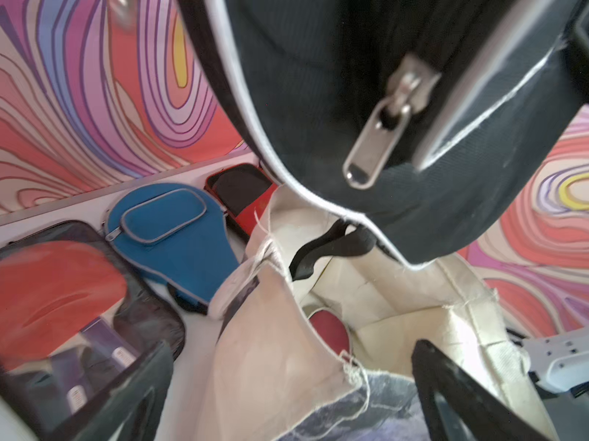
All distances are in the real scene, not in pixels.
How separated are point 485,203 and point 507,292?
0.73 meters

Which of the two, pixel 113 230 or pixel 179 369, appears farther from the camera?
pixel 113 230

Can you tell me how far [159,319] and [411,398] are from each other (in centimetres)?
34.1

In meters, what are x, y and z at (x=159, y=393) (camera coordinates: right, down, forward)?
(-0.048, 0.058, 0.088)

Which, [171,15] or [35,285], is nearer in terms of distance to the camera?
[35,285]

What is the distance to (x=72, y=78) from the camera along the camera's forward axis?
36.3cm

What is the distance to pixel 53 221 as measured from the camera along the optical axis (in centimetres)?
41.2

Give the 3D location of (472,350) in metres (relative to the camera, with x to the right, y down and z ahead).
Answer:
(0.217, 0.148, 0.308)

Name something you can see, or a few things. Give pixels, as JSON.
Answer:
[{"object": "black strap", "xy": [332, 244]}]

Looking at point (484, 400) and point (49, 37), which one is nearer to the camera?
point (484, 400)

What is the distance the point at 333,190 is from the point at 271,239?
9.1 cm

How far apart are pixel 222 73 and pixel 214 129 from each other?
630 mm

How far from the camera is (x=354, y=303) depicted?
0.44 metres

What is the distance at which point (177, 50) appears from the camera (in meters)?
0.46

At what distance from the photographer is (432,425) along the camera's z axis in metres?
0.09

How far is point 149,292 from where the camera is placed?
1.270 feet

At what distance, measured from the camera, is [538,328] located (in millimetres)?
691

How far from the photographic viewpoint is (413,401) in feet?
0.64
